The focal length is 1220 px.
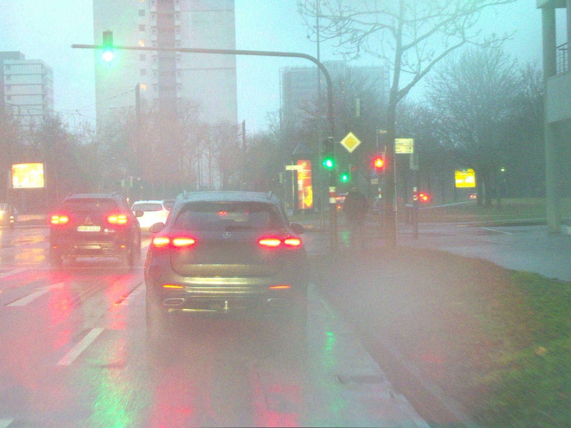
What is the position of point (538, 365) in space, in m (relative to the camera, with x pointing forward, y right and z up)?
(9.32, 1.93, -1.14)

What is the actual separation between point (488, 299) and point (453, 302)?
42 centimetres

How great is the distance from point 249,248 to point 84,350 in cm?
204

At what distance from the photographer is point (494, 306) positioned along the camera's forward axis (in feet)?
43.8

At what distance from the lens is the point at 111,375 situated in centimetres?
1284

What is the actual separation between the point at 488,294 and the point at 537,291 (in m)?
0.60

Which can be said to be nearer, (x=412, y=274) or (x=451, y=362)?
(x=451, y=362)

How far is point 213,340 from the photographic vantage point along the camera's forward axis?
12951 millimetres

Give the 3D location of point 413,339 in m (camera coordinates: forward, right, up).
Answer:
(12.06, 1.26, -1.22)

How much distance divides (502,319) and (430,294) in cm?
371

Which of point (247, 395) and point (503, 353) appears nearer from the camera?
point (503, 353)

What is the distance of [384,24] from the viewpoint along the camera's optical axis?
71.5ft

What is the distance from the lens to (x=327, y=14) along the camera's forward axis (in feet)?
76.2

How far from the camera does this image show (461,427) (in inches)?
318

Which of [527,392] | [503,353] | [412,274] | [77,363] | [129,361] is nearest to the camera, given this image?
[527,392]

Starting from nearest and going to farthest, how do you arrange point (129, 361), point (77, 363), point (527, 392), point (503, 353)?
point (527, 392) < point (503, 353) < point (77, 363) < point (129, 361)

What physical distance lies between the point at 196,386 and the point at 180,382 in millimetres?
175

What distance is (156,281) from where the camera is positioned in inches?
514

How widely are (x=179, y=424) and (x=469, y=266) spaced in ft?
26.1

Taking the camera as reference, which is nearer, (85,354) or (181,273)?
(85,354)

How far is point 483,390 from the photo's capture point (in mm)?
8867

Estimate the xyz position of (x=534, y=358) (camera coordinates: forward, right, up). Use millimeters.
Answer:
(9461, 1928, -1108)

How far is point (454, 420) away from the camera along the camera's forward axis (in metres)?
8.04
